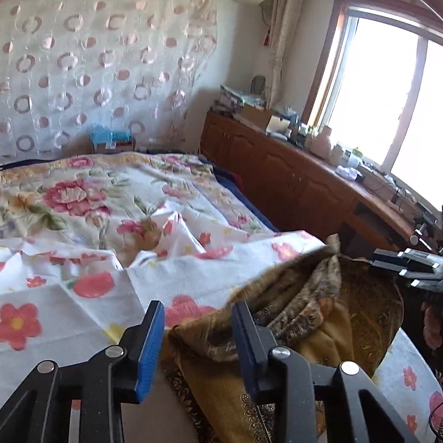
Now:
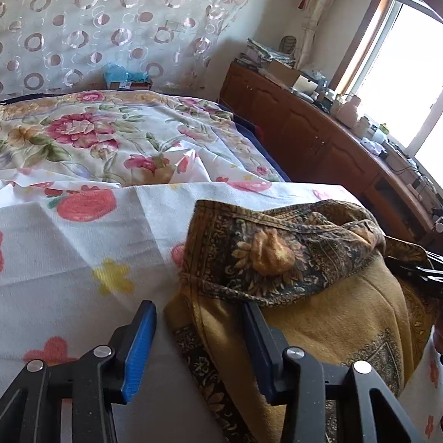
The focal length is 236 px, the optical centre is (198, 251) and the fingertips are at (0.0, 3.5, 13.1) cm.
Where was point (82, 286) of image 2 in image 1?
[97, 341]
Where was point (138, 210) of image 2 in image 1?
[129, 287]
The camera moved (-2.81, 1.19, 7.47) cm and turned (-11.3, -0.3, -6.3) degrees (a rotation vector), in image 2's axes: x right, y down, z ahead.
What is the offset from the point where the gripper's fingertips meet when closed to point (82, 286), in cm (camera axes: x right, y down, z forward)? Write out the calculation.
Same point in image 1: (97, 341)
Lens distortion: too large to triangulate
Depth ~ 11.9 cm
Right of the camera ~ -6.5 cm
Down from the camera ~ 1.9 cm
Offset = (right, down, depth) - fingertips = (-6.5, 1.9, 11.9) - (0.0, 3.5, 13.1) = (-6.5, -1.6, -1.2) cm
Would the fingertips close on that exact spot? no
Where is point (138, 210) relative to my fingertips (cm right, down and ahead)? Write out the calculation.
Same point in image 1: (129, 287)
Lens distortion: too large to triangulate
Depth ~ 16.5 cm
Right of the camera = (x - centre x) * depth / focal length = (138 - 198) * 16.5 / 236 = -4.2 cm
Down from the camera = (y - centre y) * depth / focal length = (210 - 251) * 16.5 / 236 = -2.9 cm
Offset = (right, down, depth) - fingertips = (-4.2, -2.9, 16.5) - (0.0, 3.5, 13.1) = (-4.2, -6.4, 3.4) cm
Would the fingertips close on that exact spot? no
